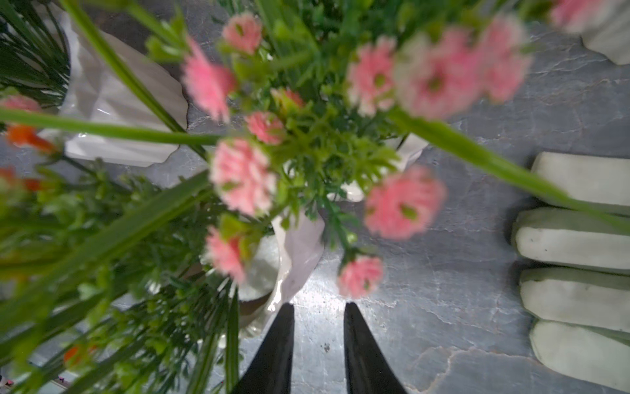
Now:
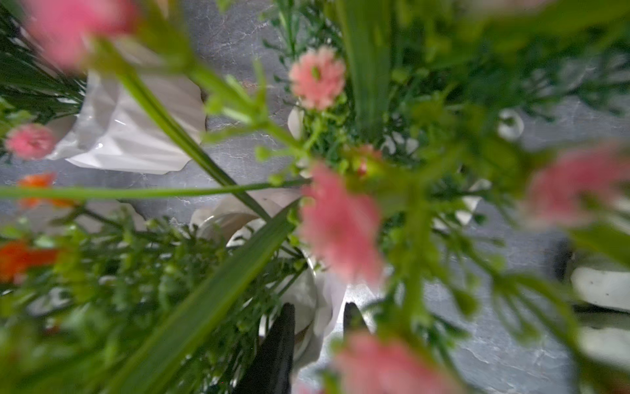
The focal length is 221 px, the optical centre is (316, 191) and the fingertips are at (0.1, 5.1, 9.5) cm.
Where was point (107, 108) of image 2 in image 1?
[90, 98]
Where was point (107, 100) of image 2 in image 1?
[89, 90]
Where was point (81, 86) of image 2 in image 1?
[64, 79]
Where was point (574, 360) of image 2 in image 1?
[524, 314]
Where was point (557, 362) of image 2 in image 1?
[511, 318]
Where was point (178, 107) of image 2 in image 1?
[159, 98]
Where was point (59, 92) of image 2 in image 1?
[44, 85]
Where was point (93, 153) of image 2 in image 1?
[77, 141]
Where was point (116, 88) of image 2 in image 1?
[99, 79]
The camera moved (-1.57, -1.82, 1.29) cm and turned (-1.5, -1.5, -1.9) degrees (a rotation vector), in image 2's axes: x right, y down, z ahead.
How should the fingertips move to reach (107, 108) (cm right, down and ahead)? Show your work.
In image 1: (90, 98)
Lens distortion: small
With the camera's turn undone = (90, 98) rotated by (1.5, 1.5, 1.9) degrees = (102, 86)
Disparity in y = 86 - 108 = -22 px
Pixels from centre = 86 - 191 = -105 px
Depth = (focal length * move down - pixels from centre * move ahead) / disparity = (221 * (-1.82) - (-105) * 1.29) / (-22) = (-402.22 - (-135.45)) / (-22) = -266.77 / (-22) = 12.1 cm
Right of the camera: about -11.5 cm
Down from the camera: about -4.2 cm
From the fingertips = (right, down, depth) - fingertips = (-11.5, -4.2, 12.1) - (0.1, 5.1, 9.5) = (-11.6, -9.3, 2.6) cm
Is that point where the fingertips would close? no
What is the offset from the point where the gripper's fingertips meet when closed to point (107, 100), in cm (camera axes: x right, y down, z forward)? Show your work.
In image 1: (89, 90)
Lens distortion: small, but non-square pixels can throw off triangulation
Estimated depth: about 12.7 cm
Right of the camera: about -12.1 cm
Down from the camera: about -4.9 cm
From the fingertips = (right, down, depth) - fingertips = (-12.1, -4.9, 12.7) - (0.1, 5.1, 9.5) = (-12.2, -10.0, 3.2) cm
Is that point where the fingertips would close? no
